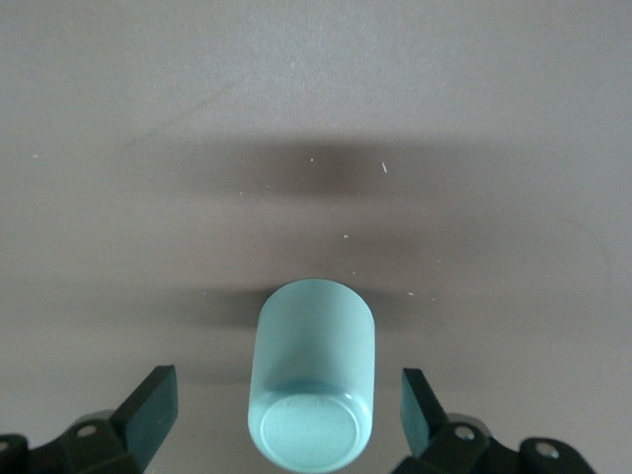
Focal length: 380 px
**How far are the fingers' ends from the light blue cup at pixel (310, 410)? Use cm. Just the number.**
1.5

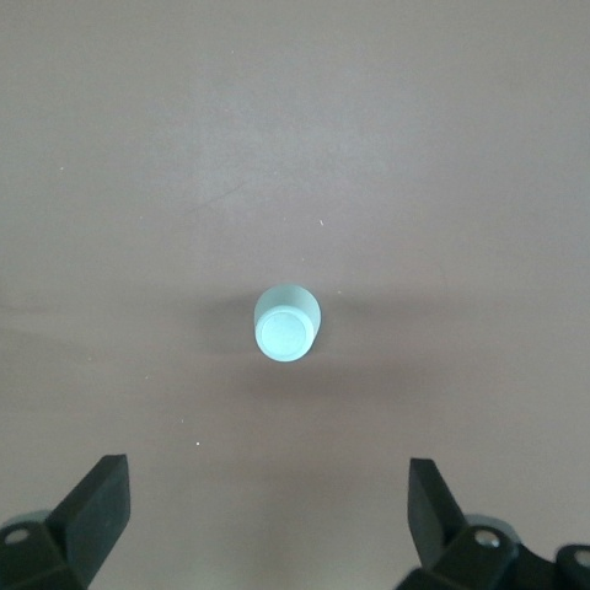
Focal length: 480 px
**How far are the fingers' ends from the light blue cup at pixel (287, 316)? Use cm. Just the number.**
29.3

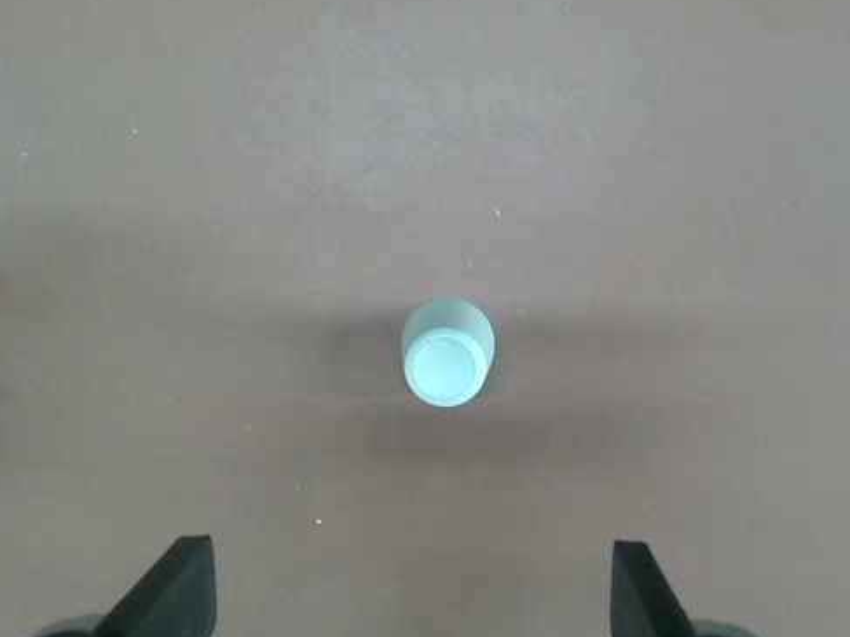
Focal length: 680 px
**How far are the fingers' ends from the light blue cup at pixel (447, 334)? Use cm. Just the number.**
29.8

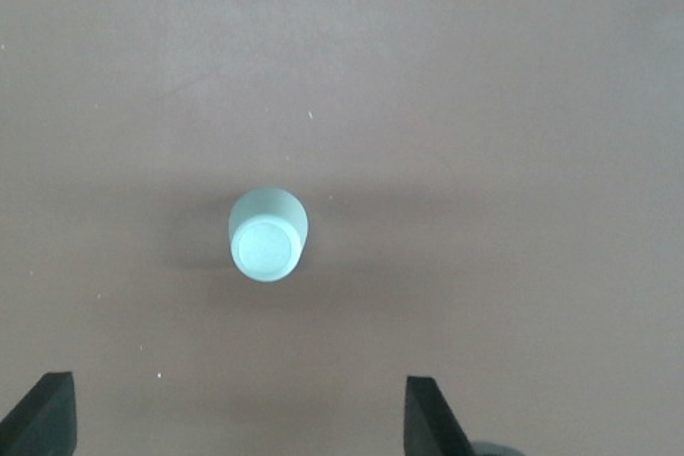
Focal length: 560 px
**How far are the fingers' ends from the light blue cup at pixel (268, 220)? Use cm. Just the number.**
28.6

